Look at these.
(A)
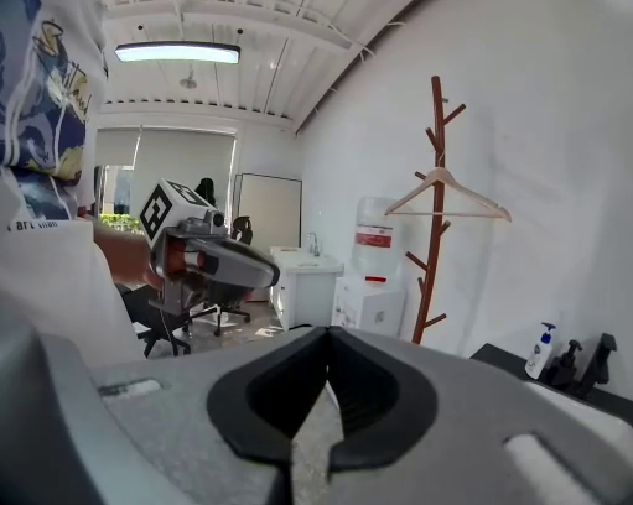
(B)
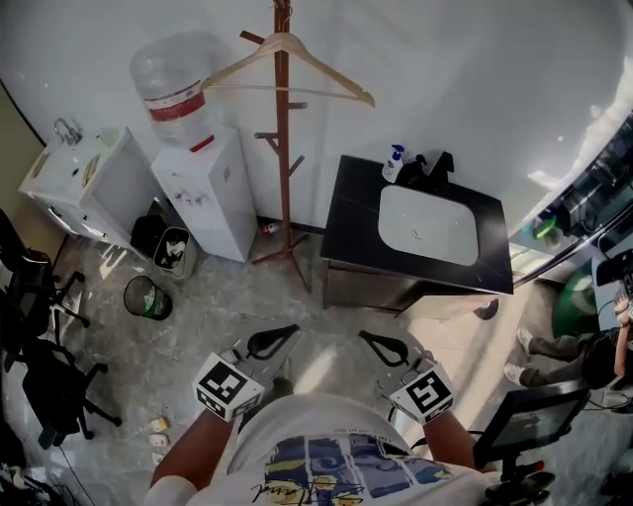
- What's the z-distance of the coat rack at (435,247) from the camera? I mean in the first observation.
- 0.53 m
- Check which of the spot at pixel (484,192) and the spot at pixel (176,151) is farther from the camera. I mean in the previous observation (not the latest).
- the spot at pixel (176,151)
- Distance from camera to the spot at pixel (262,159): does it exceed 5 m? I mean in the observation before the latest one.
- no
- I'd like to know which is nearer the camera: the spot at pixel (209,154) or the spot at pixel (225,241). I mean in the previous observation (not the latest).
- the spot at pixel (225,241)
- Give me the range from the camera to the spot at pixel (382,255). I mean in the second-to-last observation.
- 0.90 m
